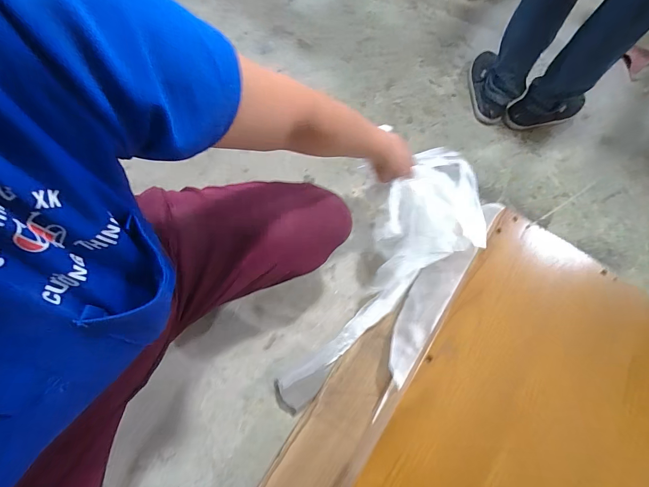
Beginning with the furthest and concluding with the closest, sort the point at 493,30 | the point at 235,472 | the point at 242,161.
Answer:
the point at 493,30, the point at 242,161, the point at 235,472

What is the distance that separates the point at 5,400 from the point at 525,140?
46.63 inches

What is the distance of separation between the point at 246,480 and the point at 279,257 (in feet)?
1.545

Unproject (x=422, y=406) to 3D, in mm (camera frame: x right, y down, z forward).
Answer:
(146, 243, 482)

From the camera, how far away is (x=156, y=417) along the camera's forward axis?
2.111 ft

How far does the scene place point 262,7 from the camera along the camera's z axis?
1.099 m

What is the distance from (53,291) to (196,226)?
28.0 cm

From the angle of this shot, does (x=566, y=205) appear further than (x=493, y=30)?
No

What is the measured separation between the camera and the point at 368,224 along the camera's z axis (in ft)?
2.792

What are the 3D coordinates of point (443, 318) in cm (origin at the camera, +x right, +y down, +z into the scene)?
(19.7, 12.6, 53.7)

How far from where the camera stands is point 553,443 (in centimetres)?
46.3

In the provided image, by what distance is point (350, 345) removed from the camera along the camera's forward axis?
2.000 ft

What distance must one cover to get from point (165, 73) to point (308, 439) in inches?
23.21

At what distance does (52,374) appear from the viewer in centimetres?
20.9

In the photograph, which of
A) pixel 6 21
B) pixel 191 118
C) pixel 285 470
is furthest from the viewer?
pixel 285 470

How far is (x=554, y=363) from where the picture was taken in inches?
19.72

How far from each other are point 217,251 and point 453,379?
1.330ft

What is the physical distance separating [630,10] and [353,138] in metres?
0.776

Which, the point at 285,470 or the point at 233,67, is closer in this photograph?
the point at 233,67

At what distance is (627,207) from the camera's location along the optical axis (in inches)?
35.88

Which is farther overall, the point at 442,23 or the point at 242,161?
the point at 442,23

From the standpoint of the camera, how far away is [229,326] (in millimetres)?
725

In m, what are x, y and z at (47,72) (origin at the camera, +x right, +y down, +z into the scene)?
(-0.112, -0.069, 0.130)
